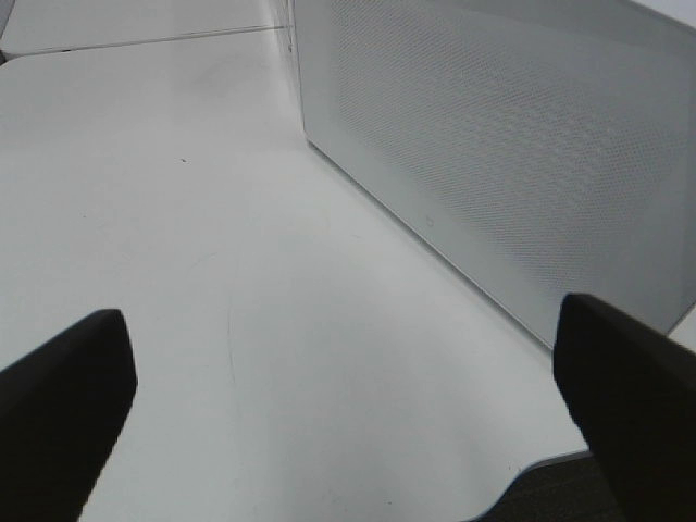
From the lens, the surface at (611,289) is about 30 centimetres away.
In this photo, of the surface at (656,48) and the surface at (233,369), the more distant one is the surface at (233,369).
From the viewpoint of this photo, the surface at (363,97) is 42 centimetres away.
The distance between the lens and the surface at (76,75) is 66 centimetres.
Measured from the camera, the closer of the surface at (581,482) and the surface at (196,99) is the surface at (581,482).
